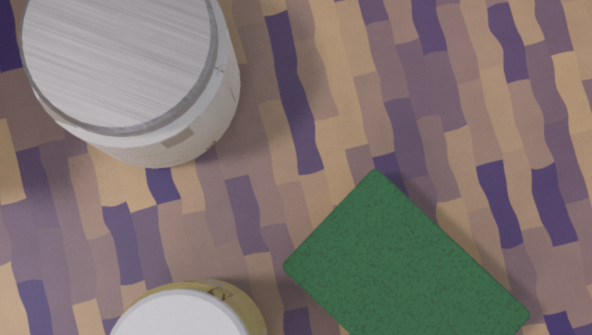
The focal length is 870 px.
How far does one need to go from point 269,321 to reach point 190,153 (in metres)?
0.093

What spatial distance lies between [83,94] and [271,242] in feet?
0.452

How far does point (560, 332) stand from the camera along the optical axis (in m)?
0.435

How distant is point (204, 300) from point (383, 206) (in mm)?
112

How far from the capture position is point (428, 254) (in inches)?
15.97

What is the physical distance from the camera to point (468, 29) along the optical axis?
17.77 inches

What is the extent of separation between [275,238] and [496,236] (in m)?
0.111

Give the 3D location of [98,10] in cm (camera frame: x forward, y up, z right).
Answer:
(34.6, 6.2, -7.9)

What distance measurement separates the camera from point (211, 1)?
14.33 inches

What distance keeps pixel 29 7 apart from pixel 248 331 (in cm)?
15.6

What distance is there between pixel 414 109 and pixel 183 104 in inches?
5.81

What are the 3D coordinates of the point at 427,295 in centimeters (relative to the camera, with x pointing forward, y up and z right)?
(40.4, -5.9, 6.1)

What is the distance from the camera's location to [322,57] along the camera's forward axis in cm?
45.0

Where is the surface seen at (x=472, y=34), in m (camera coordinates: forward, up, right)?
(0.451, 0.068, 0.091)

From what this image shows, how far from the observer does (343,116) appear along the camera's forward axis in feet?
1.465

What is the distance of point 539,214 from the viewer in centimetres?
44.1

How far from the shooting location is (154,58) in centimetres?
34.3

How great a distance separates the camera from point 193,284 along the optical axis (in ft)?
1.157
